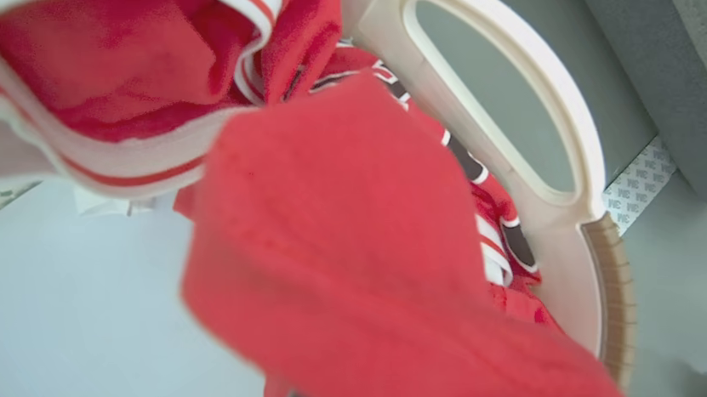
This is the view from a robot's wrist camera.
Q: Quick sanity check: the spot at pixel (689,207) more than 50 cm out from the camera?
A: No
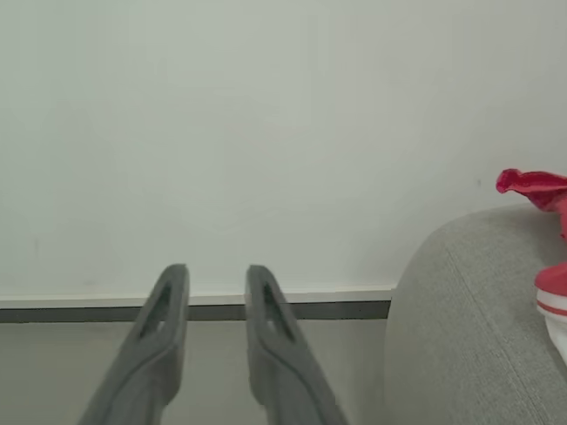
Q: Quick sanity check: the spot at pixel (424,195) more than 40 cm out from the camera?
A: Yes
